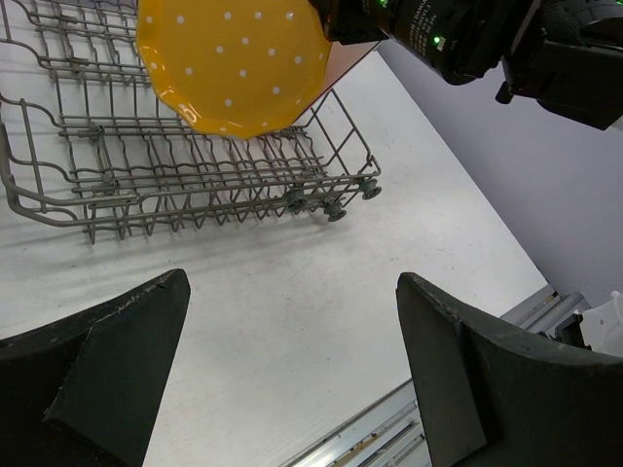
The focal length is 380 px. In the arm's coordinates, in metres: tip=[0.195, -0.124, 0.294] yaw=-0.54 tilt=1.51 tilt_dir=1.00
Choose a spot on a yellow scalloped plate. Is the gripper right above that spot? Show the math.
Yellow scalloped plate: pixel (237, 65)
Going straight down, the gripper lands at: (167, 411)
Error right in the picture ≈ -0.023 m, ignoring height (the point only appears right of the landing spot because of the viewpoint)
Error up in the picture ≈ 0.299 m
Picture right, in the arm's axes = (cos(yaw), sin(yaw)) = (cos(-0.54), sin(-0.54)) = (0.858, -0.514)
Picture up, in the arm's axes = (-sin(yaw), cos(yaw)) = (0.514, 0.858)
Move = error right · picture right + error up · picture up = -0.023 · (0.858, -0.514) + 0.299 · (0.514, 0.858) = (0.134, 0.268) m
New position = tip + move = (0.195, -0.124) + (0.134, 0.268) = (0.329, 0.144) m
Length of the move = √(0.134² + 0.268²) = 0.300 m
Lined up (within 0.02 m)? 0.300 ≥ 0.02, so no
